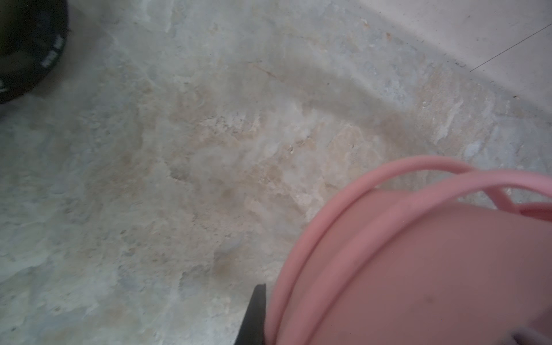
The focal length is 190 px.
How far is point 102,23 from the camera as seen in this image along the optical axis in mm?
127

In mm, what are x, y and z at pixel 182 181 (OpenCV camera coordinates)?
(-56, -1, 129)

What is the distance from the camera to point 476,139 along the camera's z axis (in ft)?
0.726

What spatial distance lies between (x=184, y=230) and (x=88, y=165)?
6.7 cm

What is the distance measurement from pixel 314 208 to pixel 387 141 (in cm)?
10.0

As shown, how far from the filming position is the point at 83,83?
12.0 centimetres

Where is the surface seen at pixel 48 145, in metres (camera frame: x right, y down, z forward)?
(-0.126, -0.021, 0.111)

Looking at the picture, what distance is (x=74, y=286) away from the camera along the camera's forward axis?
0.107 m

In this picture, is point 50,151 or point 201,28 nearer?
point 50,151

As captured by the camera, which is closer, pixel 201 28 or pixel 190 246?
pixel 190 246

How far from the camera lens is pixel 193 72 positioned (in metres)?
0.140

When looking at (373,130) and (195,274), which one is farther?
(373,130)

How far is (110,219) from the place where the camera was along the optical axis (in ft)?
0.378

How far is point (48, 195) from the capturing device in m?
0.108

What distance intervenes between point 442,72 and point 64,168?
353 mm

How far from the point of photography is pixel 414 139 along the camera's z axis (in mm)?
194

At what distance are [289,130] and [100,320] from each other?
16.5 centimetres

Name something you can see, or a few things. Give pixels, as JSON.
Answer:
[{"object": "pink band", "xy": [418, 269]}]
